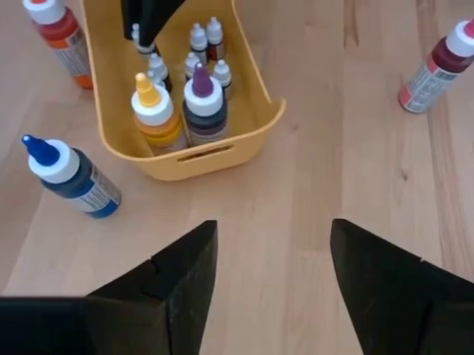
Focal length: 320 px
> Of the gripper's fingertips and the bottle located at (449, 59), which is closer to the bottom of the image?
The gripper's fingertips
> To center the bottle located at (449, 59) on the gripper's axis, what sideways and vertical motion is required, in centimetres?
Right 16.8 centimetres / up 6.1 centimetres
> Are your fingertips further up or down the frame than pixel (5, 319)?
Up
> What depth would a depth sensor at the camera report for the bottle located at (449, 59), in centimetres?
28.0 centimetres
